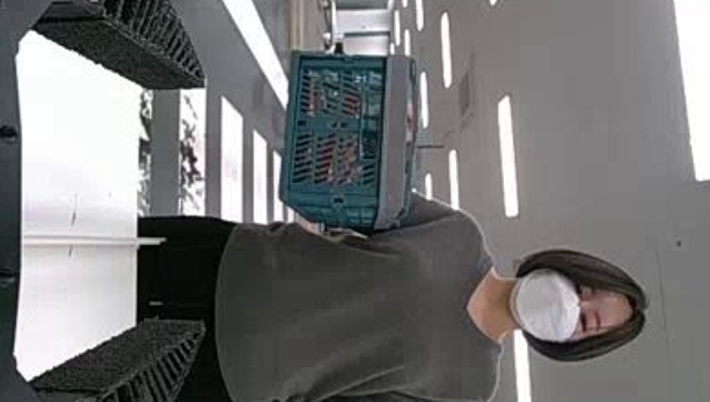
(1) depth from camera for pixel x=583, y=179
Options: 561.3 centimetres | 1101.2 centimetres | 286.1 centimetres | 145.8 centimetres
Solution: 286.1 centimetres
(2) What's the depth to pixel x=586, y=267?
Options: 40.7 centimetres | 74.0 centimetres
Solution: 74.0 centimetres
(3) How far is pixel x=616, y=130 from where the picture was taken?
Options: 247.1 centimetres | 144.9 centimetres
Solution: 247.1 centimetres
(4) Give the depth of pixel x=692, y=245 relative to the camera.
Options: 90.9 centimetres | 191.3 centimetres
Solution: 191.3 centimetres
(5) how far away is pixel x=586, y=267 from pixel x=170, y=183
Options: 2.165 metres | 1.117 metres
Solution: 2.165 metres
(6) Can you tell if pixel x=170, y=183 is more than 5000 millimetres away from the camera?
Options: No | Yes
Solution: No
